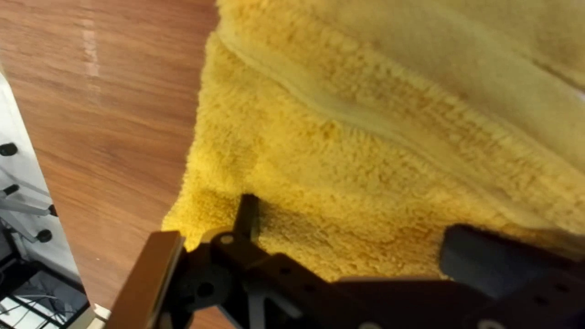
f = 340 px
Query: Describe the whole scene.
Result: A fluffy yellow towel covers much of a brown wood-grain surface, and the dark parts of a gripper extend in from the bottom edge. At the left, beyond the edge of the surface, there is a pale floor with some dark and metallic objects on it.
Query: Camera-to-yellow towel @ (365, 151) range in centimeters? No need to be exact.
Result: The depth is 13 cm.
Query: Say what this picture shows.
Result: A yellow towel lies on a brown wood-grain surface, with the black fingers of a gripper reaching toward it.
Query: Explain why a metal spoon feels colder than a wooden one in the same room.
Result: Metal conducts heat away from your hand faster than wood does.
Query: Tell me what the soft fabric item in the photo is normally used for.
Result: It is normally used for drying or wiping things.
